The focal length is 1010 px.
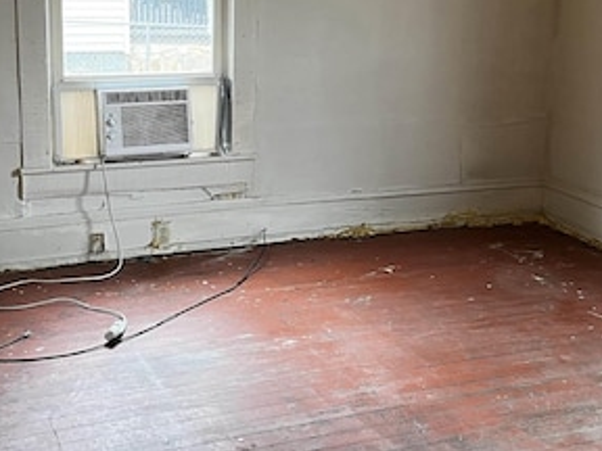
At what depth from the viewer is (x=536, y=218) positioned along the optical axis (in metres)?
5.69

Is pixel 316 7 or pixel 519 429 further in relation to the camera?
pixel 316 7

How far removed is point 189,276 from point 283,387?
1236mm

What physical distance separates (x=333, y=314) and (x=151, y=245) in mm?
1105

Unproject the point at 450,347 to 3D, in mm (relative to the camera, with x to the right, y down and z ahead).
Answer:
(569, 462, 3875)

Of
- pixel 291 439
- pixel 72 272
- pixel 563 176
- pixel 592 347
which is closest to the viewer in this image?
pixel 291 439

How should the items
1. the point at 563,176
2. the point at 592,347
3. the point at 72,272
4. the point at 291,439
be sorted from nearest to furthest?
1. the point at 291,439
2. the point at 592,347
3. the point at 72,272
4. the point at 563,176

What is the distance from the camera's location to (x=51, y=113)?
179 inches

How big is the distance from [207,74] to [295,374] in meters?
1.81

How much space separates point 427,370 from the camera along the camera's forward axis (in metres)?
3.66

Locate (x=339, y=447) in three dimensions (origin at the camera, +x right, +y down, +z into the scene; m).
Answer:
(0.12, 0.67, 3.10)

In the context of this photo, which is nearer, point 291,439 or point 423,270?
point 291,439

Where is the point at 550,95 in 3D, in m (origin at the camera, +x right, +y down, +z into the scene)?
(1.38, -0.72, 5.54)

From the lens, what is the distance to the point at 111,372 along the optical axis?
3.61 metres

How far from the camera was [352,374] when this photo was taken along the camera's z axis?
3.62 m

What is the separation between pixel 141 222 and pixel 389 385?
69.2 inches

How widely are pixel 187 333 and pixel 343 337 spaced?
0.61m

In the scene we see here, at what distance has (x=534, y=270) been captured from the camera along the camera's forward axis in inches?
189

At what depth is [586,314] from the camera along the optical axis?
425 cm

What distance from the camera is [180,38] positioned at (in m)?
4.73

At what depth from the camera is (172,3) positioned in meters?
4.66

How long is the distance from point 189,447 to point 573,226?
120 inches

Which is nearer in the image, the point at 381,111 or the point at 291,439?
the point at 291,439
